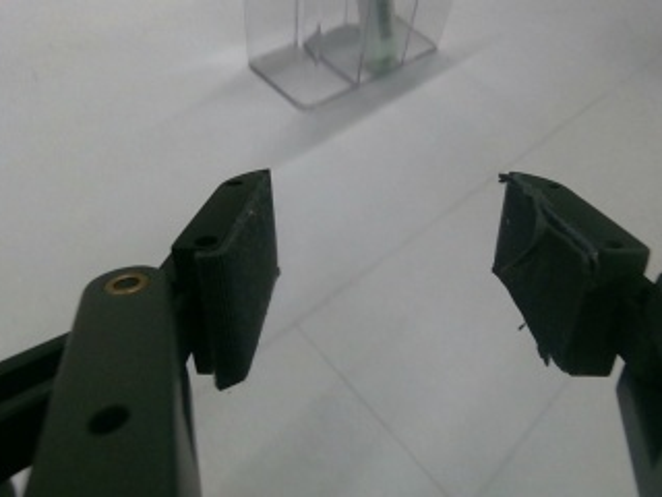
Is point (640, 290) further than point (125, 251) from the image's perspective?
No

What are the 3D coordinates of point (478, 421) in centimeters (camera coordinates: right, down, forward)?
(5.7, 6.7, 17.0)

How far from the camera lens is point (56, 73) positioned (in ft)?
0.868

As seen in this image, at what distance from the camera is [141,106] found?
0.835ft

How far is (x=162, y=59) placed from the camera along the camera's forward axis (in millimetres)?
281

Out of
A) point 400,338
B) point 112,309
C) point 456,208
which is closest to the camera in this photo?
point 112,309

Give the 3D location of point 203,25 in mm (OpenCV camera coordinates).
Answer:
(-85, -150, 307)

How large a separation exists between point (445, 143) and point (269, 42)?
119mm

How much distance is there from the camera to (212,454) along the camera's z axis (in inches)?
6.19

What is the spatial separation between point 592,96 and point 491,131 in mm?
97

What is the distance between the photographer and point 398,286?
20.1cm

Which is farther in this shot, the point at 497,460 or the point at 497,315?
the point at 497,315

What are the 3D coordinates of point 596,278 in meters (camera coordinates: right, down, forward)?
(0.047, 0.005, 0.077)

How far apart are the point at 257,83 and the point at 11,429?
245 mm

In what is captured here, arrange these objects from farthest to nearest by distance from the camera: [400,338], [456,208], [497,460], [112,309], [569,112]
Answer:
1. [569,112]
2. [456,208]
3. [400,338]
4. [497,460]
5. [112,309]

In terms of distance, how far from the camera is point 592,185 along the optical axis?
0.821 ft

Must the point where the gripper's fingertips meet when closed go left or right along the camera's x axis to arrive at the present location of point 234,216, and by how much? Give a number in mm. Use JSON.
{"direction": "left", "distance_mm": 31}

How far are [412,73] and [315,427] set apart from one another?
0.234m

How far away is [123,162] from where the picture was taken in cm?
23.0

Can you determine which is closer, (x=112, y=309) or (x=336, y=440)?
(x=112, y=309)

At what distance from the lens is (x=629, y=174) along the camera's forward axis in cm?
25.9

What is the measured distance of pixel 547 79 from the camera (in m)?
0.308

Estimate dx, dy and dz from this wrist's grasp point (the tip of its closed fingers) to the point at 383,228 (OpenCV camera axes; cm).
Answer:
(1.5, -0.5, 11.3)

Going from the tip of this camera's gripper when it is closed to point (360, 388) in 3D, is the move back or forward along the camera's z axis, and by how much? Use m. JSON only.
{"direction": "forward", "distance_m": 0.067}

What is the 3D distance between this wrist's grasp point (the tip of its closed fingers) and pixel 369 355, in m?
0.089

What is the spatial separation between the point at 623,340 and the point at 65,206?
0.223 meters

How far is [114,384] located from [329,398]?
12.2cm
